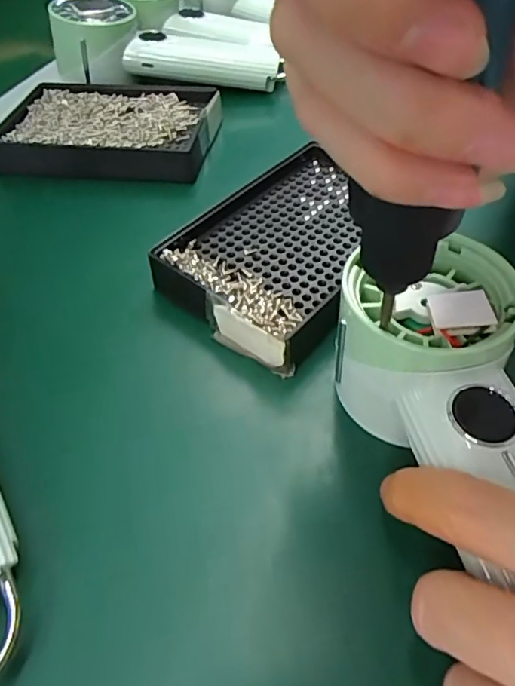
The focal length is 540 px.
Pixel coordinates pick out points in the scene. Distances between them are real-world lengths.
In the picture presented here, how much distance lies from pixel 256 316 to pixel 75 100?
10.25 inches

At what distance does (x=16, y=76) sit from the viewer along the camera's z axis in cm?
136.0

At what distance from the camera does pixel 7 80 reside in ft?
4.488

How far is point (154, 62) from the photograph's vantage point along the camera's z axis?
0.394 meters

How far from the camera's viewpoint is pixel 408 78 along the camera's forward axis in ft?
0.299

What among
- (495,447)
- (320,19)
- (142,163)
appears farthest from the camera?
(142,163)

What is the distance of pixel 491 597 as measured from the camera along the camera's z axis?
0.135m

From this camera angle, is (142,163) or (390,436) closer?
(390,436)

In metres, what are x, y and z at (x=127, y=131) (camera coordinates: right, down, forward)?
(-0.089, -0.146, 0.353)

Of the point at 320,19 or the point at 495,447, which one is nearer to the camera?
the point at 320,19

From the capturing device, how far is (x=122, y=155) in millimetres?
328

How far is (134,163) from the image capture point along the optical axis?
33.0cm

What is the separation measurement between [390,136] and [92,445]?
9.20 inches

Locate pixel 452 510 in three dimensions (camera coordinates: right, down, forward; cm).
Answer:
(5.2, 4.3, 14.8)

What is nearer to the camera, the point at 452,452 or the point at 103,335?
the point at 452,452

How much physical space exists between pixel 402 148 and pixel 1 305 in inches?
10.10

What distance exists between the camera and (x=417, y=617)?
0.151 meters

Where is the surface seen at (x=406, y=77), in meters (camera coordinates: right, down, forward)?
(0.027, -0.049, 0.091)

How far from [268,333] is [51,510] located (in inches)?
5.30

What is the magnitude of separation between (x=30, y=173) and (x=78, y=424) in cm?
17.6

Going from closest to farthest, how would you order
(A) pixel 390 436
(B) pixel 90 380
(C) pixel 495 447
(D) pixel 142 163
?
1. (C) pixel 495 447
2. (A) pixel 390 436
3. (B) pixel 90 380
4. (D) pixel 142 163

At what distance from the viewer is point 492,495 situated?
14.3cm

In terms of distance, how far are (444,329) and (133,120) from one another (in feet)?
0.930
